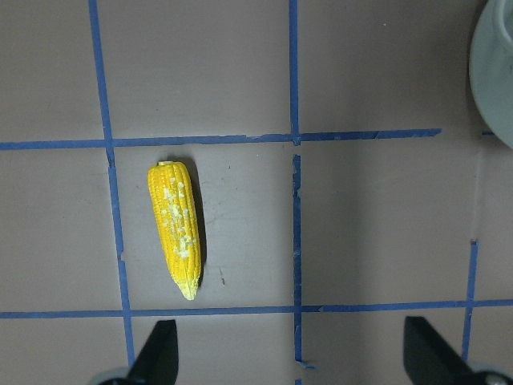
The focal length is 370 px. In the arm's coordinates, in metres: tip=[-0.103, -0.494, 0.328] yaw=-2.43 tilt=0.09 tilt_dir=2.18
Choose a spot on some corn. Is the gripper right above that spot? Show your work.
Corn: at (170, 188)
Going straight down, the gripper lands at: (270, 188)
Offset right in the picture ≈ -0.123 m
Offset up in the picture ≈ 0.007 m
Picture right, in the arm's axes = (cos(yaw), sin(yaw)) = (cos(-2.43), sin(-2.43)) = (-0.757, -0.653)
Picture up, in the arm's axes = (-sin(yaw), cos(yaw)) = (0.653, -0.757)
Move = offset right × picture right + offset up × picture up = -0.123 × (-0.757, -0.653) + 0.007 × (0.653, -0.757) = (0.098, 0.075) m
Target = tip + move = (-0.103, -0.494) + (0.098, 0.075) = (-0.005, -0.419) m
Distance to move = √(0.098² + 0.075²) = 0.123 m
Lined up (within 0.02 m)? 0.123 ≥ 0.02, so no
